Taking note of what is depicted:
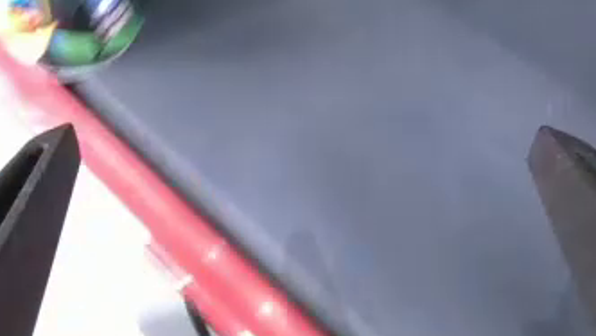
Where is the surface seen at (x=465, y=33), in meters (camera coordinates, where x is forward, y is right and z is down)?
(0.255, 0.071, -0.057)

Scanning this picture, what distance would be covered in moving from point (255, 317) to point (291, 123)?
7.8 centimetres

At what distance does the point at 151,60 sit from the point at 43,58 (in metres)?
0.045

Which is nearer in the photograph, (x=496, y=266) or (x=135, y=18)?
(x=496, y=266)

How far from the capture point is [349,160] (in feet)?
0.758

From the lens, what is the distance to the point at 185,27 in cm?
26.4

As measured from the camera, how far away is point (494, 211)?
0.220 m

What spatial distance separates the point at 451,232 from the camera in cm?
21.7

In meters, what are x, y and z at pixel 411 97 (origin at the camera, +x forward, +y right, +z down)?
(0.242, 0.045, -0.028)

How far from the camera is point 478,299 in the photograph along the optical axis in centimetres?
20.6

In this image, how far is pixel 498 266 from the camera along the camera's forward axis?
0.693 feet

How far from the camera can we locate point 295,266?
213mm

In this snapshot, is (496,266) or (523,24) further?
(523,24)

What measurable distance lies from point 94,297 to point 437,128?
104.2 centimetres

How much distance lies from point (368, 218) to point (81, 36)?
13.4 cm

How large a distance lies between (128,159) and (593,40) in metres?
0.198

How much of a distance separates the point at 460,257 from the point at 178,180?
4.31 inches

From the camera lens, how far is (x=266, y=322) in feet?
0.693

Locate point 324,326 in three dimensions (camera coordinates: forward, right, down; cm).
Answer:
(20.7, 0.9, 5.5)

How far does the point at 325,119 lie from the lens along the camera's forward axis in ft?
0.785
